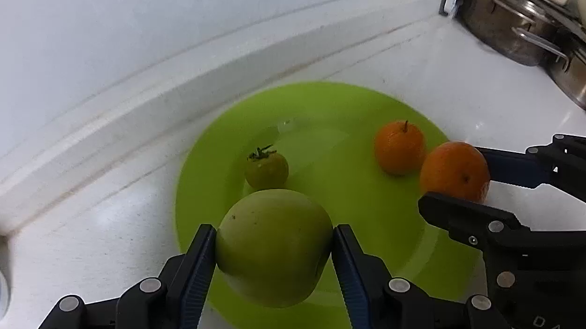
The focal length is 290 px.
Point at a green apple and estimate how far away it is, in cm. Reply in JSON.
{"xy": [276, 235], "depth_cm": 9.7}
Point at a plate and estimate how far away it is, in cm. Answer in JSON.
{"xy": [323, 125], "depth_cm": 24.4}
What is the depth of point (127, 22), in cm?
17.7
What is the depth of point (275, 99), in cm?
24.8
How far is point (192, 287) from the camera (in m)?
0.081
